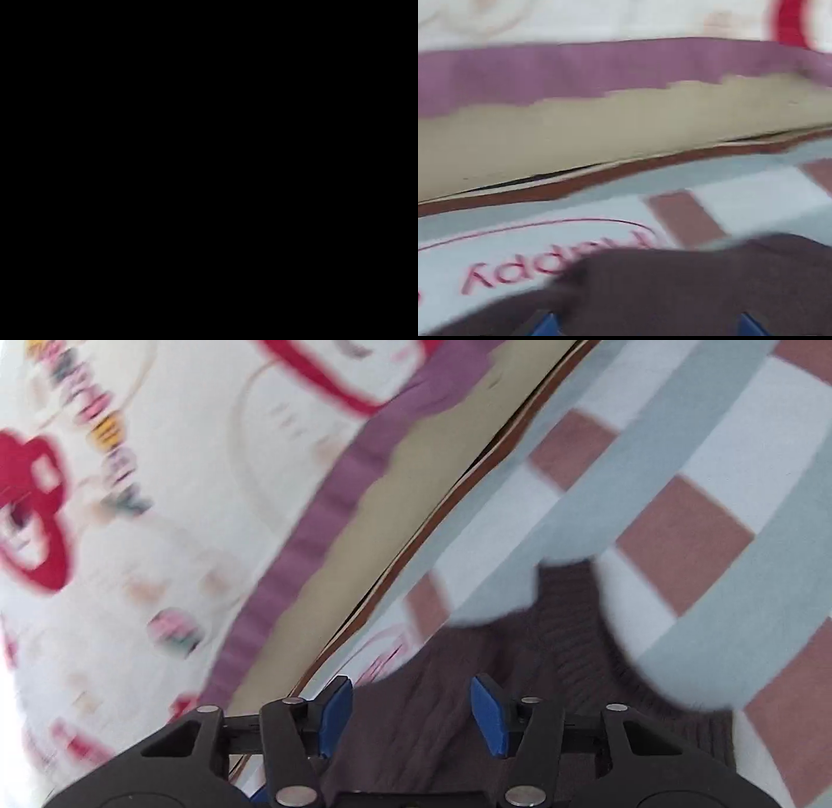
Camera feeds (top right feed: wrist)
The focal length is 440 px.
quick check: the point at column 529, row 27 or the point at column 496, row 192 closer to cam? the point at column 529, row 27
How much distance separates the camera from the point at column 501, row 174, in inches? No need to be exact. roughly 14 inches
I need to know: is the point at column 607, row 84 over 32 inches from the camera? no
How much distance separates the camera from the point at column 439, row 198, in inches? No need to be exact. roughly 14 inches
